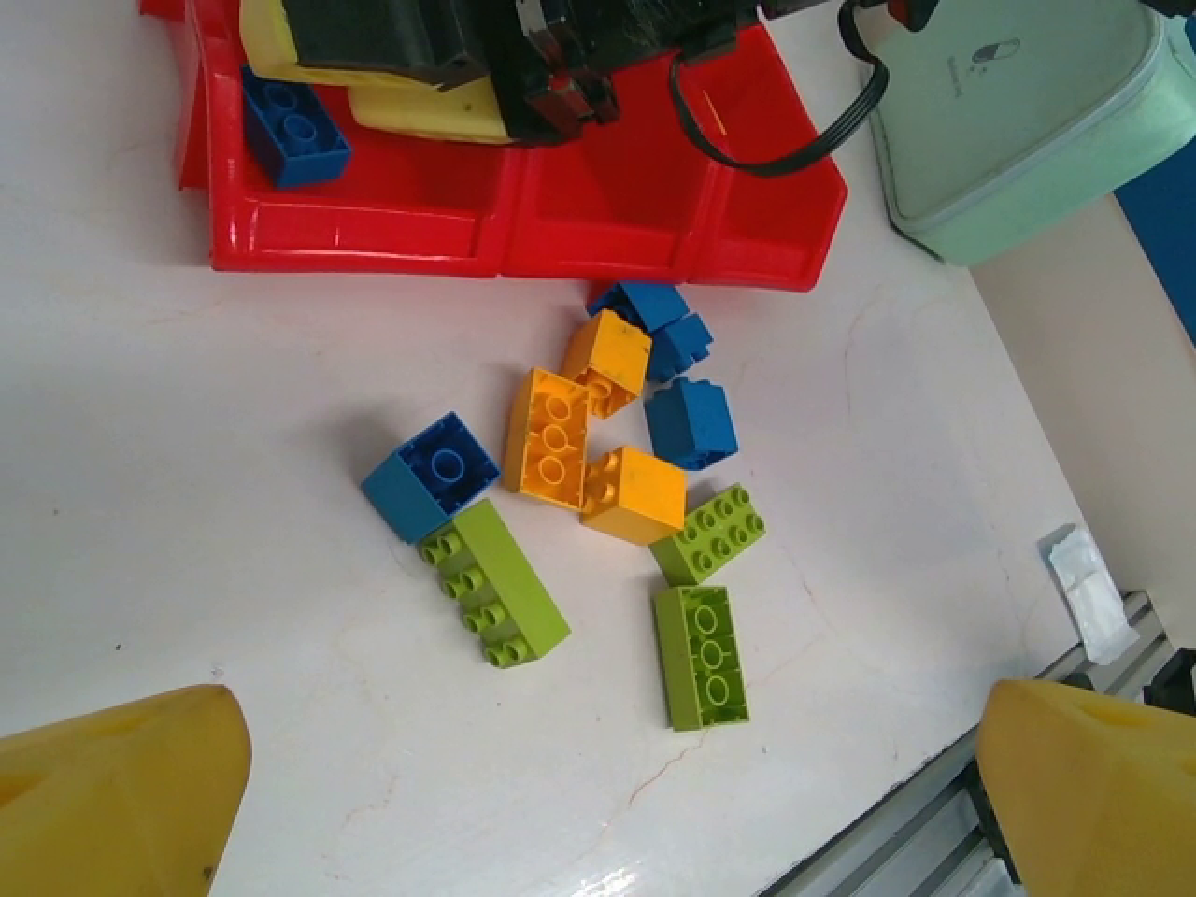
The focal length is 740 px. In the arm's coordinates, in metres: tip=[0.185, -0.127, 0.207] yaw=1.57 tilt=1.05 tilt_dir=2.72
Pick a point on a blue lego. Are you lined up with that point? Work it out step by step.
Blue lego: at (438, 471)
Where the gripper would land, going straight down: (264, 778)
Gap right in the image: about 0.037 m
Gap up in the image: about 0.108 m
Image right, in the arm's axes = (cos(yaw), sin(yaw)) = (cos(1.57), sin(1.57)) = (0.001, 1.000)
Image up, in the arm's axes = (-sin(yaw), cos(yaw)) = (-1.000, 0.001)
Move = gap right * image right + gap up * image up = 0.037 * (0.001, 1.000) + 0.108 * (-1.000, 0.001) = (-0.108, 0.037) m
Goal = tip + move = (0.185, -0.127) + (-0.108, 0.037) = (0.077, -0.090) m
Distance to move = sqrt((-0.108)^2 + 0.037^2) = 0.114 m
Lined up (within 0.02 m)? 0.114 >= 0.02, so no
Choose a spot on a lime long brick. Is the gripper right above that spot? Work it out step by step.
Lime long brick: at (475, 555)
Where the gripper would land, going straight down: (264, 778)
Gap right in the image: about 0.055 m
Gap up in the image: about 0.078 m
Image right, in the arm's axes = (cos(yaw), sin(yaw)) = (cos(1.57), sin(1.57)) = (0.001, 1.000)
Image up, in the arm's axes = (-sin(yaw), cos(yaw)) = (-1.000, 0.001)
Move = gap right * image right + gap up * image up = 0.055 * (0.001, 1.000) + 0.078 * (-1.000, 0.001) = (-0.078, 0.055) m
Goal = tip + move = (0.185, -0.127) + (-0.078, 0.055) = (0.107, -0.072) m
Distance to move = sqrt((-0.078)^2 + 0.055^2) = 0.095 m
Lined up (within 0.02 m)? 0.095 >= 0.02, so no
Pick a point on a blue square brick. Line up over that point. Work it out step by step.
Blue square brick: at (692, 428)
Where the gripper would land, going straight down: (264, 778)
Gap right in the image: about 0.168 m
Gap up in the image: about 0.165 m
Image right, in the arm's axes = (cos(yaw), sin(yaw)) = (cos(1.57), sin(1.57)) = (0.001, 1.000)
Image up, in the arm's axes = (-sin(yaw), cos(yaw)) = (-1.000, 0.001)
Move = gap right * image right + gap up * image up = 0.168 * (0.001, 1.000) + 0.165 * (-1.000, 0.001) = (-0.165, 0.168) m
Goal = tip + move = (0.185, -0.127) + (-0.165, 0.168) = (0.020, 0.041) m
Distance to move = sqrt((-0.165)^2 + 0.168^2) = 0.235 m
Lined up before the move (within 0.02 m)? 0.235 >= 0.02, so no
